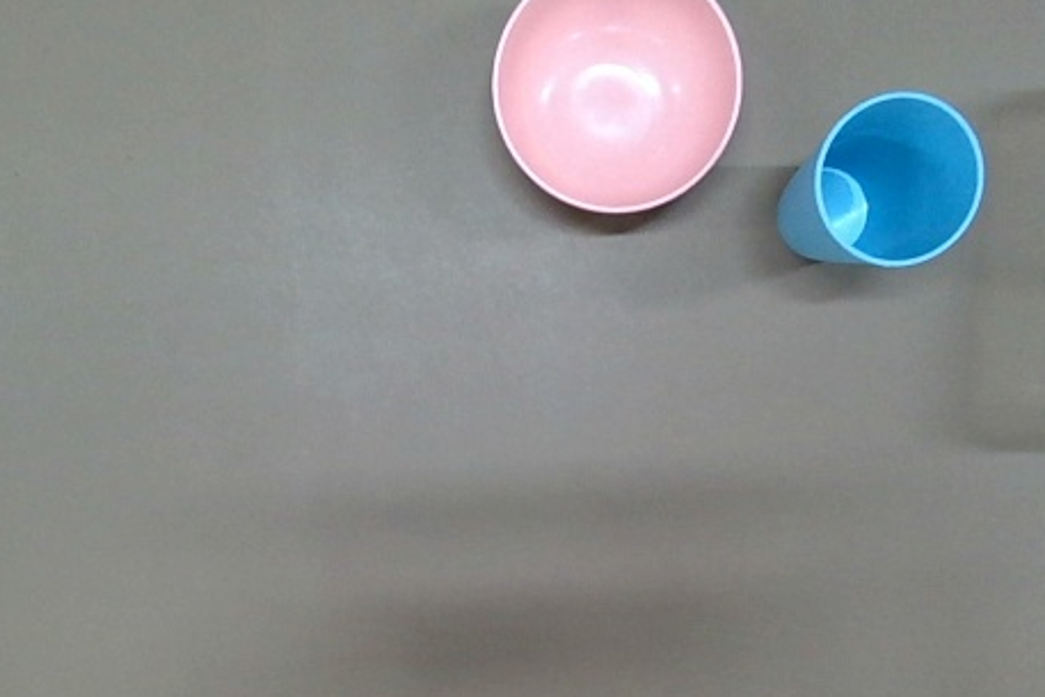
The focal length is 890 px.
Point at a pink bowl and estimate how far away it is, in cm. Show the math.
Position in the image: (618, 85)
Edges: (492, 83), (739, 83)
Size in the image = 739 - 492 = 247 px
True size ~ 13.5 cm
Depth = focal length * true size / size in the image = 890 * 13.5 / 247 = 48.6 cm
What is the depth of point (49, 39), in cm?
52.6
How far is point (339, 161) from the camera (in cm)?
53.4
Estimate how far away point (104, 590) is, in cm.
56.8
